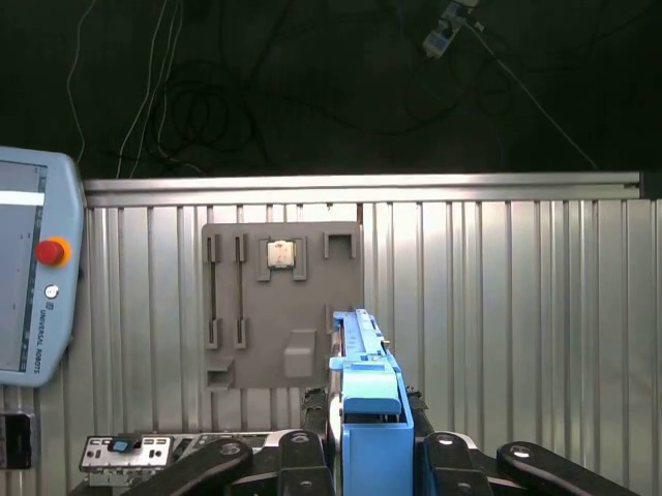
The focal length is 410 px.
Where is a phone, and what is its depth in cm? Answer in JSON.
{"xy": [17, 424], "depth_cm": 53.0}
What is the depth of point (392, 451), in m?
0.120
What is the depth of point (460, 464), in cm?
10.0
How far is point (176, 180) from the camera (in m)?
0.542
